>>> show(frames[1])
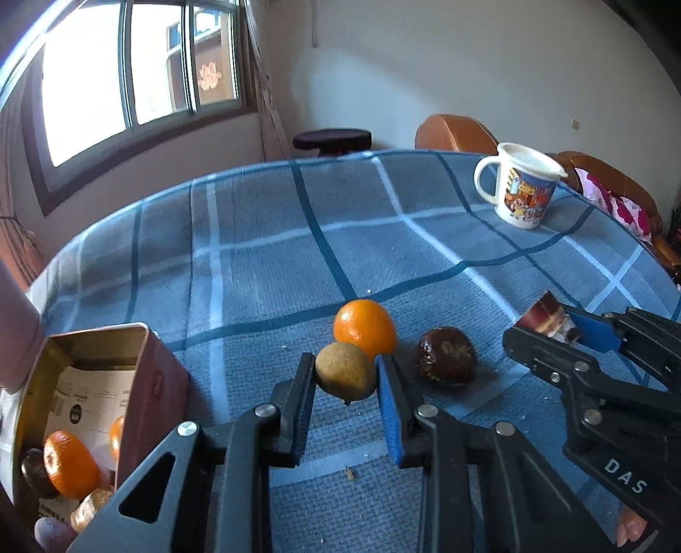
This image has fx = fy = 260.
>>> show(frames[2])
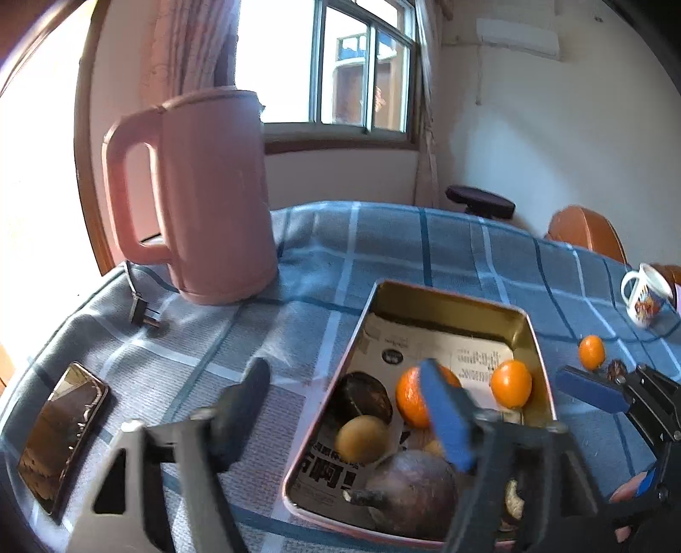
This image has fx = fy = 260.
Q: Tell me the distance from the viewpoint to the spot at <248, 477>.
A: 12.5 centimeters
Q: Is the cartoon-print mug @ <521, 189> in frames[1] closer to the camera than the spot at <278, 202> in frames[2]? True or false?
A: true
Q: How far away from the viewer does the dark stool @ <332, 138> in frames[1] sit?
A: 169.6 centimeters
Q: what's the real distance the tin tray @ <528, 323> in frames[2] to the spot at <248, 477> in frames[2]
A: 24.8 centimeters
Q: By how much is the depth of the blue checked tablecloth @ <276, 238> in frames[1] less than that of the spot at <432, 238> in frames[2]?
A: 10.4 centimeters
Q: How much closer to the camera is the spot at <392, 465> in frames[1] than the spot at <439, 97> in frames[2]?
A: 173.2 centimeters
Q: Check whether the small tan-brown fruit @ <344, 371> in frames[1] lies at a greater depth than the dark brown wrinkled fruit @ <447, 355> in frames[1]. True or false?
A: false
